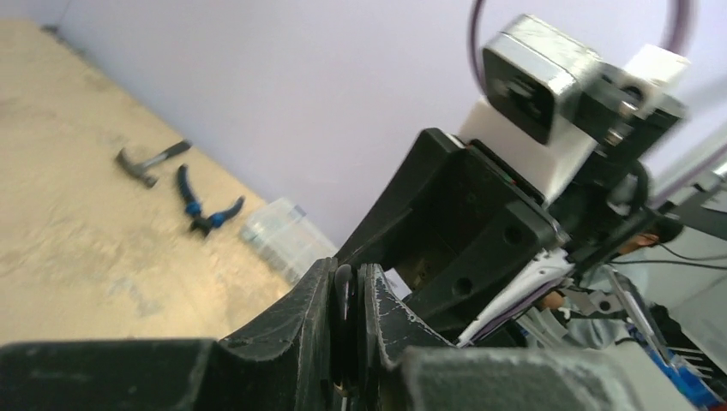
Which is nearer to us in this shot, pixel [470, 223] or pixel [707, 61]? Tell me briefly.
Weighing pixel [470, 223] against pixel [707, 61] for camera distance, the nearer is pixel [470, 223].
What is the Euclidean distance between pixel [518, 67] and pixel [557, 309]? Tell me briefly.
Pixel [518, 67] and pixel [557, 309] are 1.500m apart.
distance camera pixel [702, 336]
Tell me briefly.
Measured from the camera, pixel [702, 336] is 2.496m away.
